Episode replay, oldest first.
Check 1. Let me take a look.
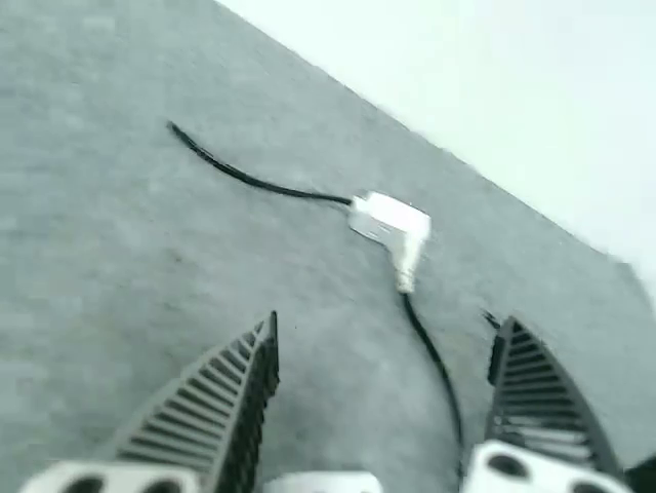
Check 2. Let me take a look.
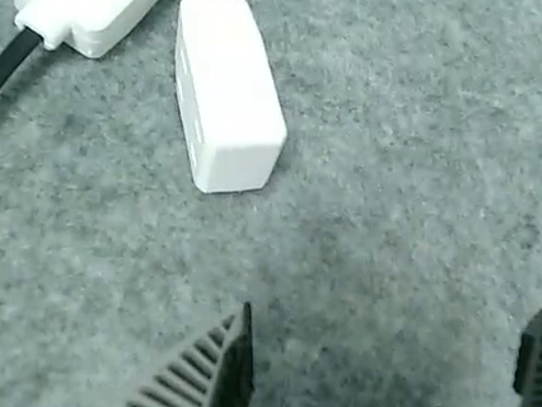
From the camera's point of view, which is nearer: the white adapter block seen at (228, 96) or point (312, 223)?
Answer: the white adapter block seen at (228, 96)
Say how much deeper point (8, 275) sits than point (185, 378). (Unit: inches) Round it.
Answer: ~2 in
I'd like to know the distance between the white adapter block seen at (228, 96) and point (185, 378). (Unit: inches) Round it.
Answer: ~3 in
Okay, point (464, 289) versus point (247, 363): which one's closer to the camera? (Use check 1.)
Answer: point (247, 363)
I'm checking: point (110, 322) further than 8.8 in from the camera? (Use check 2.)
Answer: no
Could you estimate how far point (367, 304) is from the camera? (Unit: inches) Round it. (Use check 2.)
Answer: ~7 in
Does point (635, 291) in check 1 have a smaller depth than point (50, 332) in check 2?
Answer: no
